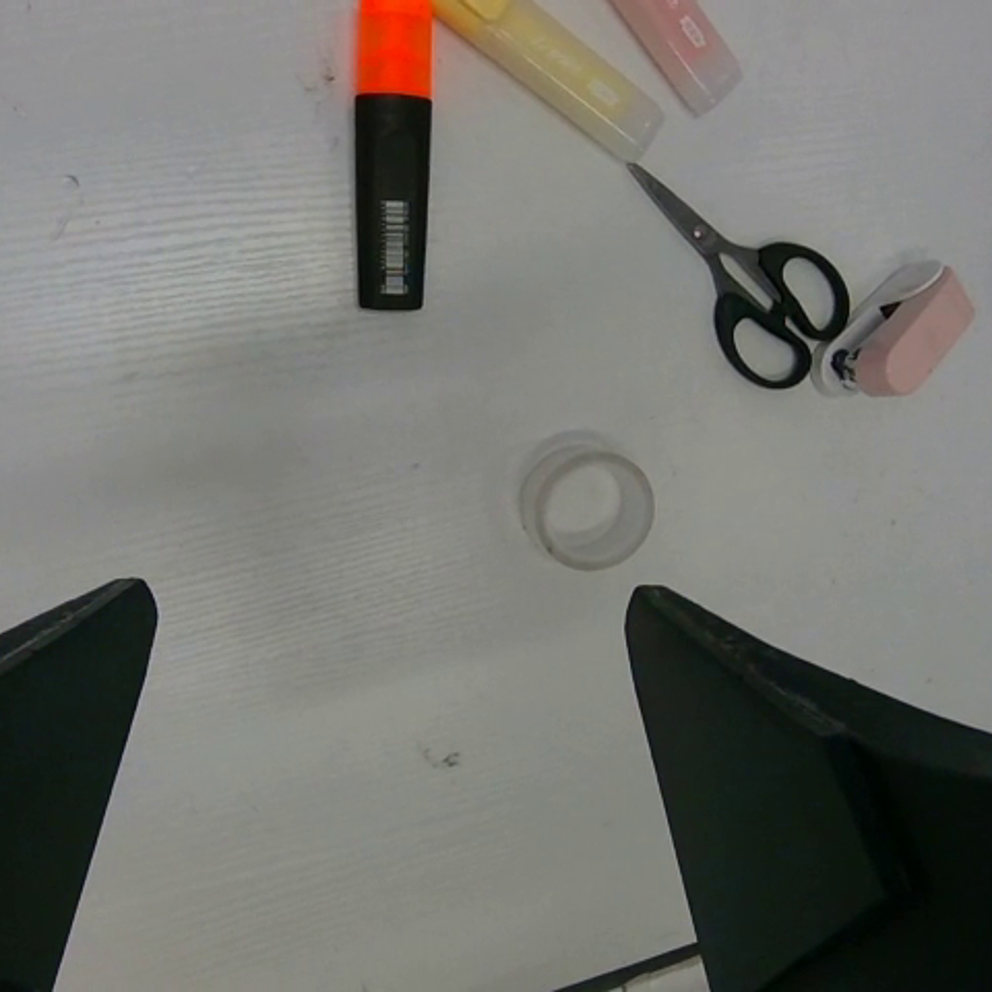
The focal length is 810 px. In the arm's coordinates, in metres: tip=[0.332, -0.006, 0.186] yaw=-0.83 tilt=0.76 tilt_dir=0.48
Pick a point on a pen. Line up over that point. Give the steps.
Pen: pixel (393, 102)
Going straight down, the gripper lands at: (302, 484)
Gap right in the picture ≈ 0.031 m
Gap up in the picture ≈ 0.134 m
Picture right, in the arm's axes = (cos(yaw), sin(yaw)) = (cos(-0.83), sin(-0.83)) = (0.675, -0.738)
Picture up, in the arm's axes = (-sin(yaw), cos(yaw)) = (0.738, 0.675)
Move = gap right * picture right + gap up * picture up = 0.031 * (0.675, -0.738) + 0.134 * (0.738, 0.675) = (0.120, 0.068) m
New position = tip + move = (0.332, -0.006) + (0.120, 0.068) = (0.452, 0.062) m
Length of the move = sqrt(0.120^2 + 0.068^2) = 0.138 m
Already lined up (within 0.02 m)? 0.138 >= 0.02, so no
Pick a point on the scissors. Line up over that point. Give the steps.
Scissors: pixel (784, 321)
Going straight down, the gripper lands at: (302, 484)
Gap right in the picture ≈ 0.200 m
Gap up in the picture ≈ 0.066 m
Picture right, in the arm's axes = (cos(yaw), sin(yaw)) = (cos(-0.83), sin(-0.83)) = (0.675, -0.738)
Picture up, in the arm's axes = (-sin(yaw), cos(yaw)) = (0.738, 0.675)
Move = gap right * picture right + gap up * picture up = 0.200 * (0.675, -0.738) + 0.066 * (0.738, 0.675) = (0.184, -0.103) m
New position = tip + move = (0.332, -0.006) + (0.184, -0.103) = (0.516, -0.109) m
Length of the move = sqrt(0.184^2 + (-0.103)^2) = 0.211 m
Already lined up (within 0.02 m)? 0.211 >= 0.02, so no
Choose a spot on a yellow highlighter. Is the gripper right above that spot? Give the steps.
Yellow highlighter: pixel (513, 32)
Going straight down, the gripper lands at: (302, 484)
Gap right in the picture ≈ 0.074 m
Gap up in the picture ≈ 0.163 m
Picture right, in the arm's axes = (cos(yaw), sin(yaw)) = (cos(-0.83), sin(-0.83)) = (0.675, -0.738)
Picture up, in the arm's axes = (-sin(yaw), cos(yaw)) = (0.738, 0.675)
Move = gap right * picture right + gap up * picture up = 0.074 * (0.675, -0.738) + 0.163 * (0.738, 0.675) = (0.170, 0.055) m
New position = tip + move = (0.332, -0.006) + (0.170, 0.055) = (0.502, 0.049) m
Length of the move = sqrt(0.170^2 + 0.055^2) = 0.179 m
Lined up (within 0.02 m)? 0.179 >= 0.02, so no
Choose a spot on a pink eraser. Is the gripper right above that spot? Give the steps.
Pink eraser: pixel (897, 360)
Going straight down, the gripper lands at: (302, 484)
Gap right in the picture ≈ 0.227 m
Gap up in the picture ≈ 0.050 m
Picture right, in the arm's axes = (cos(yaw), sin(yaw)) = (cos(-0.83), sin(-0.83)) = (0.675, -0.738)
Picture up, in the arm's axes = (-sin(yaw), cos(yaw)) = (0.738, 0.675)
Move = gap right * picture right + gap up * picture up = 0.227 * (0.675, -0.738) + 0.050 * (0.738, 0.675) = (0.190, -0.134) m
New position = tip + move = (0.332, -0.006) + (0.190, -0.134) = (0.522, -0.140) m
Length of the move = sqrt(0.190^2 + (-0.134)^2) = 0.232 m
Lined up (within 0.02 m)? 0.232 >= 0.02, so no
